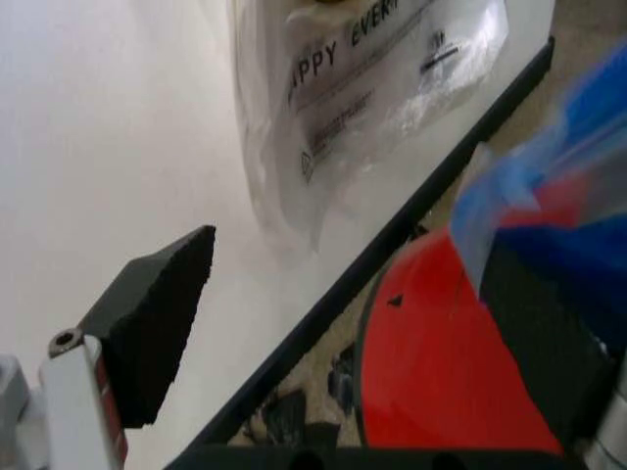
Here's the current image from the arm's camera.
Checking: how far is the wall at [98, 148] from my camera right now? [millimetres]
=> approx. 249 millimetres
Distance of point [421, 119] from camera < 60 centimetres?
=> yes
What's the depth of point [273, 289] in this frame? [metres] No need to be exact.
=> approx. 0.42 metres
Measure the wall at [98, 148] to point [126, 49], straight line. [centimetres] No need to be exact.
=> approx. 6 centimetres
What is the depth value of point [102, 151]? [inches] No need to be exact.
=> approx. 10 inches
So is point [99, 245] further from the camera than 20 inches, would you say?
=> no
